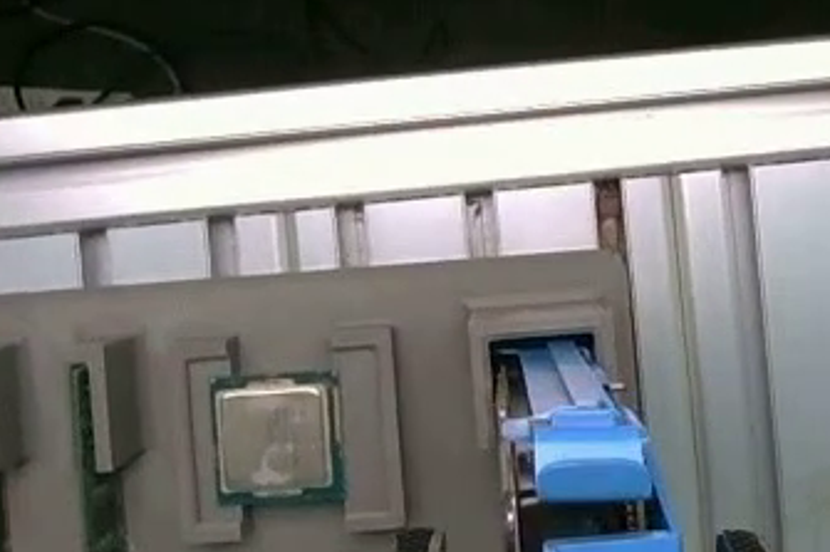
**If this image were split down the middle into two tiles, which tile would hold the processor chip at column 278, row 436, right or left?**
left

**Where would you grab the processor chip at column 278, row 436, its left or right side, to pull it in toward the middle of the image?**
right

